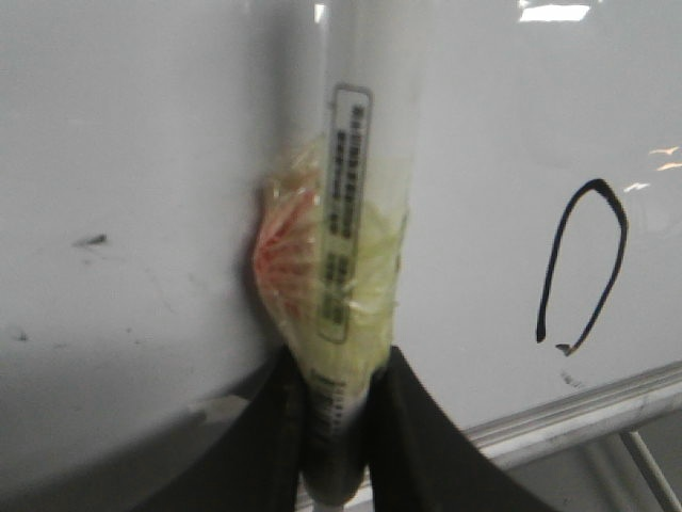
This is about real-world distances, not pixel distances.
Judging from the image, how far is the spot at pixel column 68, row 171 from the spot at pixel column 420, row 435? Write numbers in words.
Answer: Seventy-two millimetres.
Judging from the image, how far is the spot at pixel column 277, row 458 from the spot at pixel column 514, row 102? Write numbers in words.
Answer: Ninety-one millimetres.
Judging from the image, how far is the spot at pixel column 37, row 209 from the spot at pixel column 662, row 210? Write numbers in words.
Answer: One hundred sixty millimetres.
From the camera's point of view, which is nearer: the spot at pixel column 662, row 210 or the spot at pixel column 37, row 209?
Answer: The spot at pixel column 37, row 209.
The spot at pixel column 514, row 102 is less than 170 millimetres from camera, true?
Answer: Yes.
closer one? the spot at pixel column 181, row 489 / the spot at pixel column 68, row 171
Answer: The spot at pixel column 181, row 489.
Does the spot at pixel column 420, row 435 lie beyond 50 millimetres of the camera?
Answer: Yes.
